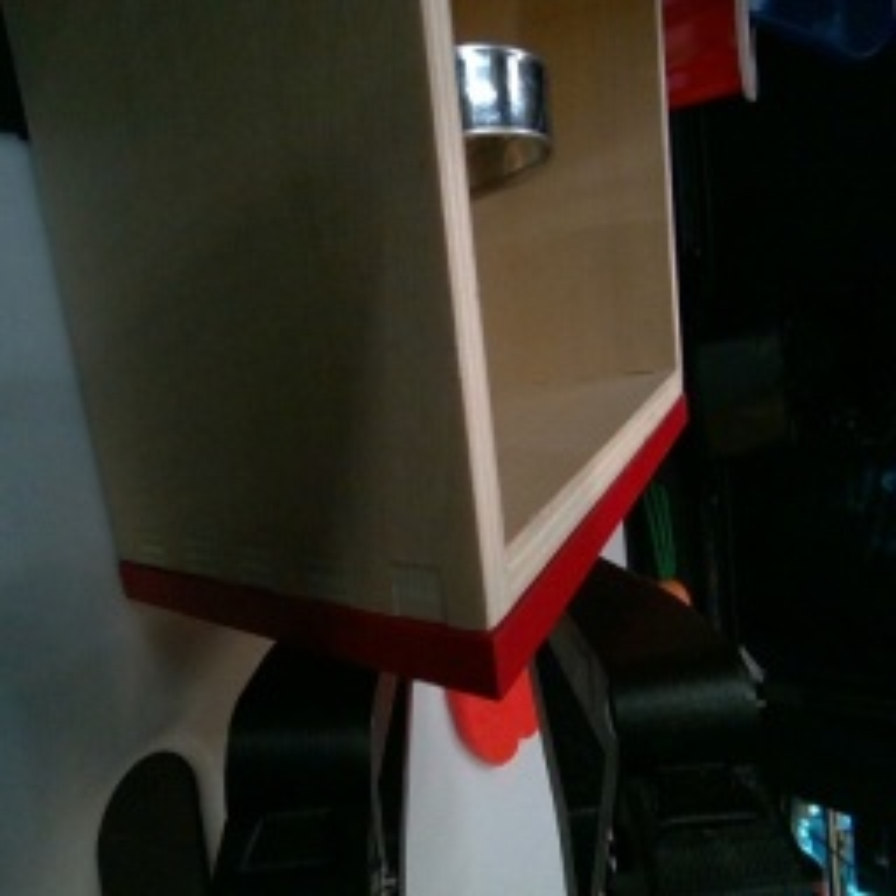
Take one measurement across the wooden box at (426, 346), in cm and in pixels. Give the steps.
Actual size ~ 12.5 cm
Edge pixels: (75, 346), (677, 346)
Size in pixels = 677 - 75 = 602 px
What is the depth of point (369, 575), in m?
0.07
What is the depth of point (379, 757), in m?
0.07
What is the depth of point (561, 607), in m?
0.08
